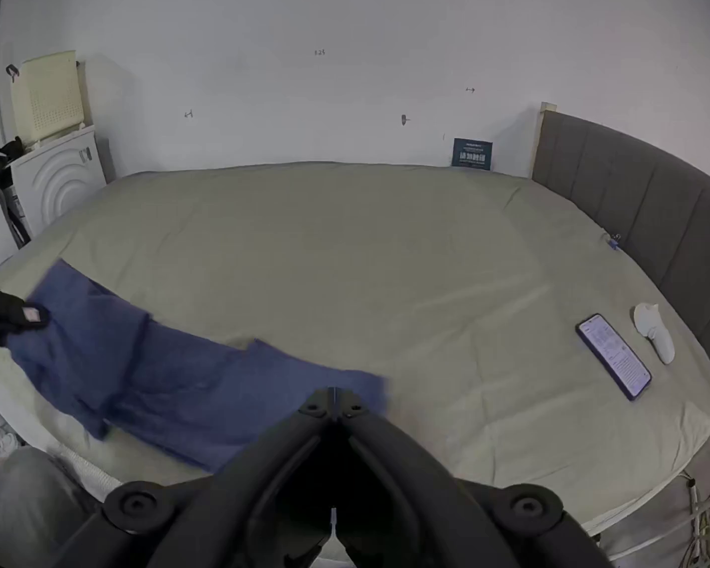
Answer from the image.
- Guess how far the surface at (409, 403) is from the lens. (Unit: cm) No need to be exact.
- 30 centimeters
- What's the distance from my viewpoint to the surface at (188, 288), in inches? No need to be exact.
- 17 inches
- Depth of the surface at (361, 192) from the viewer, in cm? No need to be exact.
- 79 centimeters
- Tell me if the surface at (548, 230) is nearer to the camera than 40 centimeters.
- nope
